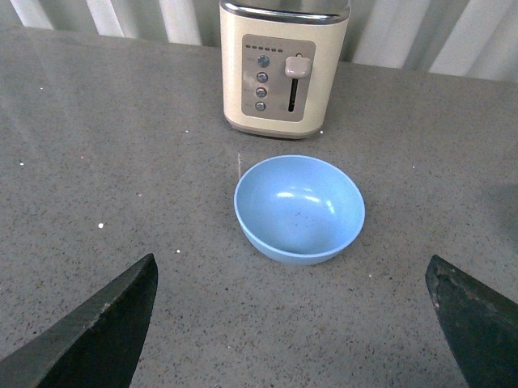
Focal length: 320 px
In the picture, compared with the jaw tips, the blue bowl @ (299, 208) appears higher.
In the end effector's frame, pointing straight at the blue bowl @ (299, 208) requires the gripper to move down.
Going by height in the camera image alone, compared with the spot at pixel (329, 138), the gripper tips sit lower.
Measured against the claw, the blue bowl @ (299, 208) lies right.
